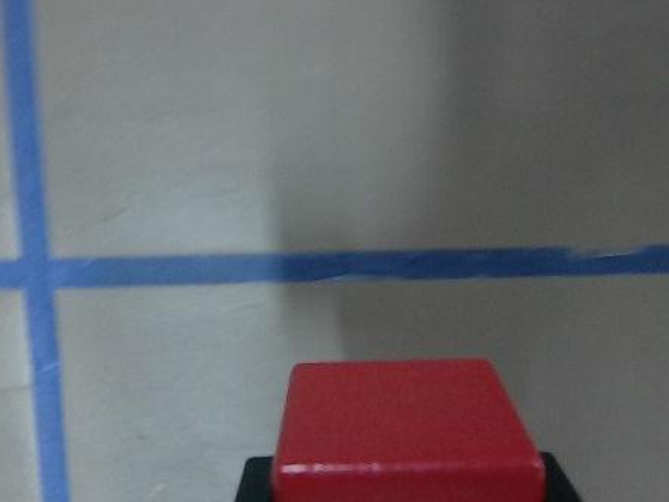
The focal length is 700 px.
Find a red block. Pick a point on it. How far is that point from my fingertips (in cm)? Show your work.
Where the fingertips would meet: pixel (397, 493), depth ≈ 16.0 cm
Red block: pixel (407, 477), depth ≈ 12.6 cm
Forward = object depth - fingertip depth = 12.6 - 16.0 = -3.4 cm
Right of the fingertips ≈ -0.1 cm
Down from the fingertips ≈ -1.5 cm
Distance = √(forward² + right² + down²) = √((-3.4)² + (-0.1)² + (-1.5)²) = 3.7 cm
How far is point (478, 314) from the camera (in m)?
0.234
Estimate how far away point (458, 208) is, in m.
0.227
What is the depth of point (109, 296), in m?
0.232
